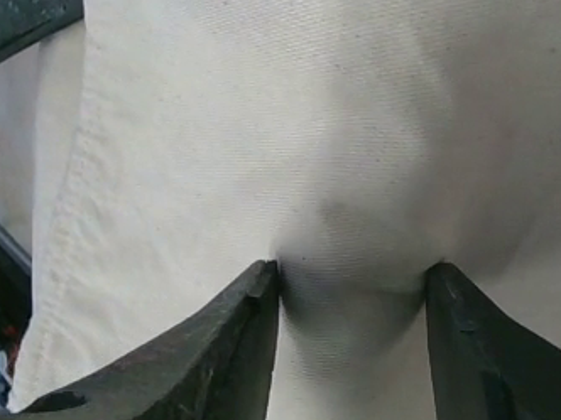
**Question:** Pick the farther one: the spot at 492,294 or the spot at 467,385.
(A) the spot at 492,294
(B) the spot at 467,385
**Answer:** A

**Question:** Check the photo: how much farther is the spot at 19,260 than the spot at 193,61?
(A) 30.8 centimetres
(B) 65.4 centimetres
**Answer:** A

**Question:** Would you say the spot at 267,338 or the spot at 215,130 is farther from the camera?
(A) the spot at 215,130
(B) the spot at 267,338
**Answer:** A

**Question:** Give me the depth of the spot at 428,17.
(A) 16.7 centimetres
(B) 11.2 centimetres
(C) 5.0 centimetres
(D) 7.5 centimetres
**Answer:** B

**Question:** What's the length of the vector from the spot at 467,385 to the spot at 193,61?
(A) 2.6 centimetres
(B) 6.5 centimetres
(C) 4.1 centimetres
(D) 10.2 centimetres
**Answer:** D

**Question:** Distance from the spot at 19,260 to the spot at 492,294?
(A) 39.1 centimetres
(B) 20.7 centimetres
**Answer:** A

